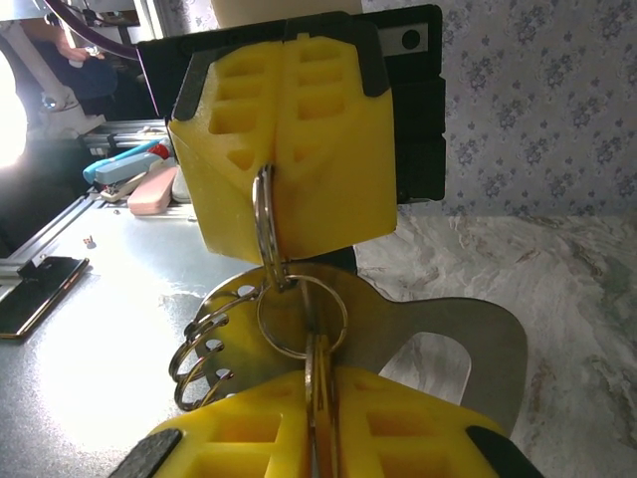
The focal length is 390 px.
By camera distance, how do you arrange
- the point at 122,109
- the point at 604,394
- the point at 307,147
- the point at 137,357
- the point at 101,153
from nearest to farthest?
1. the point at 307,147
2. the point at 604,394
3. the point at 137,357
4. the point at 101,153
5. the point at 122,109

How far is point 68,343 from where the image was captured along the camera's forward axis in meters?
0.50

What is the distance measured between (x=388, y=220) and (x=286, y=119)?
0.03 m

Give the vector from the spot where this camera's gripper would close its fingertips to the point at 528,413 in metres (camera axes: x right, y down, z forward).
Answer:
(0.205, 0.137, 0.289)

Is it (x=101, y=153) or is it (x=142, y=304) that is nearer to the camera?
(x=142, y=304)

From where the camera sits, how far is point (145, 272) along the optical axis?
60.7 centimetres

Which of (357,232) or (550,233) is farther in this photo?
(550,233)

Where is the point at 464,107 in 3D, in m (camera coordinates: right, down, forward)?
(0.235, -0.216, 0.629)

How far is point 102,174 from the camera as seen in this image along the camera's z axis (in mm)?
805

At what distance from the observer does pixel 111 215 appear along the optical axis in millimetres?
761

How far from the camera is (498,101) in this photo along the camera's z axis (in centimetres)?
62.0

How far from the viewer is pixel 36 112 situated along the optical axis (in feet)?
3.36

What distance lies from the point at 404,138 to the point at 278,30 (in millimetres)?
57

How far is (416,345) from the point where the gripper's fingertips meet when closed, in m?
0.40

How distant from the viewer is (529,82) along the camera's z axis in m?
0.60

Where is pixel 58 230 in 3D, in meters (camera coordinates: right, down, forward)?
(-0.497, -0.017, 0.732)

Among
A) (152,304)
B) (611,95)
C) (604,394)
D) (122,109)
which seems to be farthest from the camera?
(122,109)

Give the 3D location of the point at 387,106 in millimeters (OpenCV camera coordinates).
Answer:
(14, -28, 82)

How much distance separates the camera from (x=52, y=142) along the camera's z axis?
1.07 m

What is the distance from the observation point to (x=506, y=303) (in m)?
0.51

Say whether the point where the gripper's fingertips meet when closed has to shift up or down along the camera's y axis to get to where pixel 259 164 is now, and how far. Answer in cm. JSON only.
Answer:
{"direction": "up", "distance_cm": 5.0}

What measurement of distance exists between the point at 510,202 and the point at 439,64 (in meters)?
0.66

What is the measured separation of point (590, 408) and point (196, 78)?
463 millimetres

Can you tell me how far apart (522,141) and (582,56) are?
0.14 m

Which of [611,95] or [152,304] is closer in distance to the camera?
[152,304]

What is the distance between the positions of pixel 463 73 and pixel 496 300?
13.80 inches

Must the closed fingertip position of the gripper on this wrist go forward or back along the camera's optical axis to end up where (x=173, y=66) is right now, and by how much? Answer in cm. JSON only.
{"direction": "forward", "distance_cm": 3.5}
